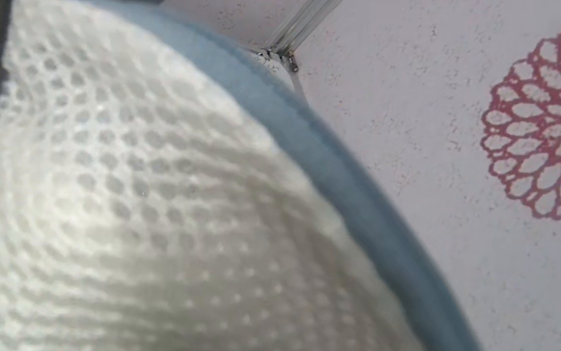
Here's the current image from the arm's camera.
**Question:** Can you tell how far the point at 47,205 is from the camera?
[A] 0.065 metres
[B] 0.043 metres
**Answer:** [A] 0.065 metres

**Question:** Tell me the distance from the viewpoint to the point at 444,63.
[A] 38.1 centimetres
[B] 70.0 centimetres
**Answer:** [B] 70.0 centimetres

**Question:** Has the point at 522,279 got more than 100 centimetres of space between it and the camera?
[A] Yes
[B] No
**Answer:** [B] No

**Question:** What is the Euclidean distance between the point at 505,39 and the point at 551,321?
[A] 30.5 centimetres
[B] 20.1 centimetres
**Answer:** [A] 30.5 centimetres

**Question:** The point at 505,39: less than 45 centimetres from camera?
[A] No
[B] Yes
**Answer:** [A] No

